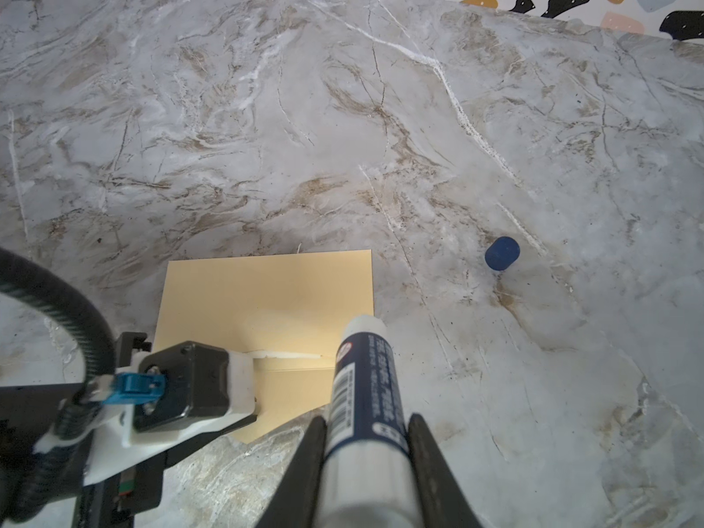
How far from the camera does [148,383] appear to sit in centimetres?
14.5

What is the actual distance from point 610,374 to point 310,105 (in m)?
0.418

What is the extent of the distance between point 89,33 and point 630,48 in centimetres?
75.6

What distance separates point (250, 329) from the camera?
11.85 inches

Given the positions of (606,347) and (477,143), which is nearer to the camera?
(606,347)

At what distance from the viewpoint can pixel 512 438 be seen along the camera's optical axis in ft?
0.814

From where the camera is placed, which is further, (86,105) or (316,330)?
(86,105)

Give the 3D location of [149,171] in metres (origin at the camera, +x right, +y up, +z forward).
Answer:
(-0.245, 0.105, 0.374)

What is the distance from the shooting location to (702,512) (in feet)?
0.716

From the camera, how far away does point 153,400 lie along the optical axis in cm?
14.8

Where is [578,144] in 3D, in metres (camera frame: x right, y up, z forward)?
(0.257, 0.127, 0.321)

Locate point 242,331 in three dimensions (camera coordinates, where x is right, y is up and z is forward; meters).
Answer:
(-0.107, -0.063, 0.302)

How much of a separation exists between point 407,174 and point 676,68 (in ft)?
1.158

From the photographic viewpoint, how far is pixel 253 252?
0.327 m

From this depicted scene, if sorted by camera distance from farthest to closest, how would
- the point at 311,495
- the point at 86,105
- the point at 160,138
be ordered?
the point at 86,105
the point at 160,138
the point at 311,495

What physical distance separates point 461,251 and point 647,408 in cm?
19.8

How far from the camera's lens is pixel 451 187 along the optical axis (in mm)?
323

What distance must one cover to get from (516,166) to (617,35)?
23.6 cm

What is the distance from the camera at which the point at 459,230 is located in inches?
12.12

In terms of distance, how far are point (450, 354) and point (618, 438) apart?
0.147m

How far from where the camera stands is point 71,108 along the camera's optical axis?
0.421 m

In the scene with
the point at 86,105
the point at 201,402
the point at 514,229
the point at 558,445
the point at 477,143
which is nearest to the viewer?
the point at 201,402

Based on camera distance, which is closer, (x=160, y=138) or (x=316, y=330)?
(x=316, y=330)
